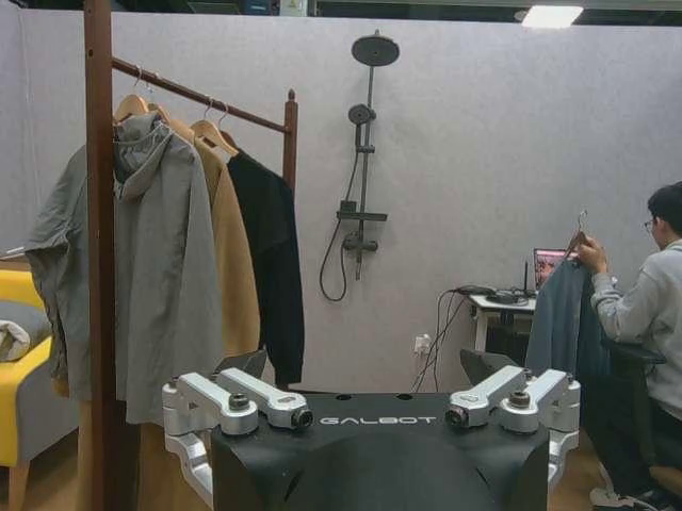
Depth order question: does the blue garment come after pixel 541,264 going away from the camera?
no
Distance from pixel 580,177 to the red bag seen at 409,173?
No red bag in view, so I can't say.
